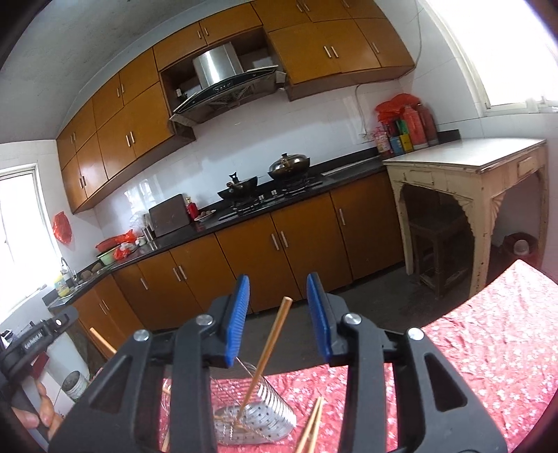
Which is nearest the camera out of the surface at 235,404 and the surface at 253,255? Use a full sentence.
When the surface at 235,404 and the surface at 253,255 are compared by distance to the camera, the closer is the surface at 235,404.
Which is nearer in depth, the cabinets at 122,128 or the surface at 329,369? Use a full sentence.
Weighing the cabinets at 122,128 against the surface at 329,369 for camera distance, the nearer is the surface at 329,369.
Depth difference? the surface at 245,153 vs. the surface at 411,323. Use a full sentence.
The distance from the camera to the surface at 245,153 exceeds that to the surface at 411,323 by 2.7 ft.
i need the depth for the surface at 126,104
Use a full sentence.
In this image, the depth of the surface at 126,104 is roughly 4.1 ft.
